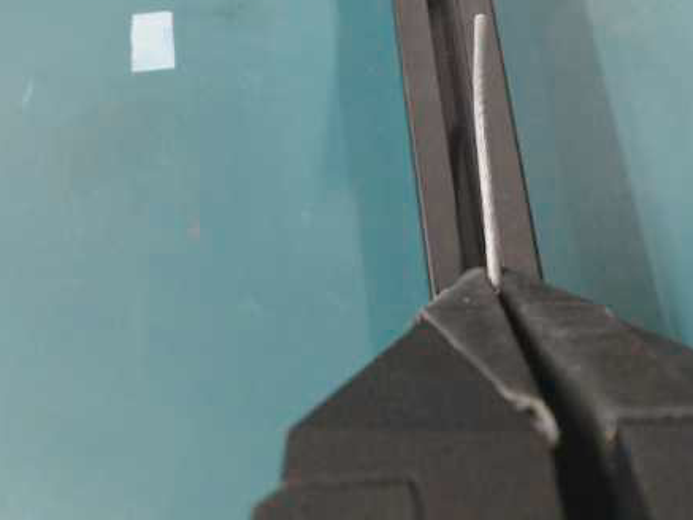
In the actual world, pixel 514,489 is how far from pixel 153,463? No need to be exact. 143 millimetres.
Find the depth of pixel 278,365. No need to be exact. 215 millimetres.
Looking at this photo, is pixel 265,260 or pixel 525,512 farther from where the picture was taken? Pixel 265,260.
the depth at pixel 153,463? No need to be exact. 209 millimetres.
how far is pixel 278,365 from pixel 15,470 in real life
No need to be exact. 57 millimetres.
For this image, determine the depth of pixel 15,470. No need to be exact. 211 millimetres.
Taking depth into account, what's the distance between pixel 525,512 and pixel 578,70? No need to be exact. 181 millimetres.
